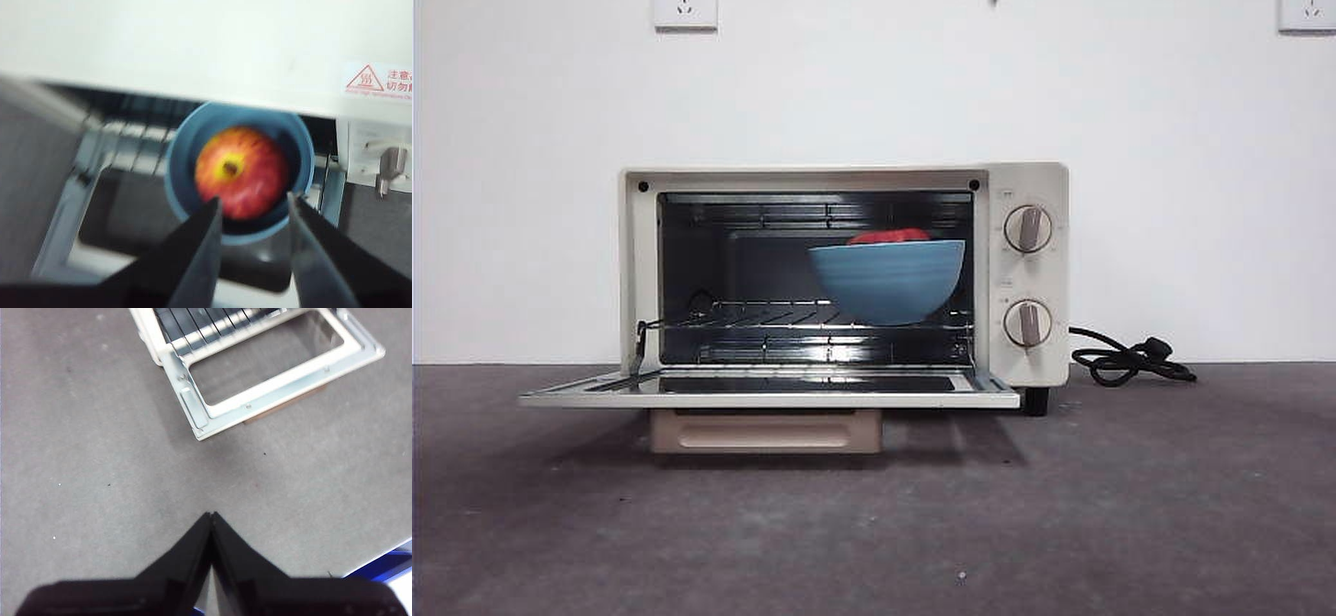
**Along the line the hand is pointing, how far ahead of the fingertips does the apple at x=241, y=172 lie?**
15.7 cm

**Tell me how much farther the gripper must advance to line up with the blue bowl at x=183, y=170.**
18.7 cm

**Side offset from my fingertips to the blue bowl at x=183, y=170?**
Left by 6.1 cm

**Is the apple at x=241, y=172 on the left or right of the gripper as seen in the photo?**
Left

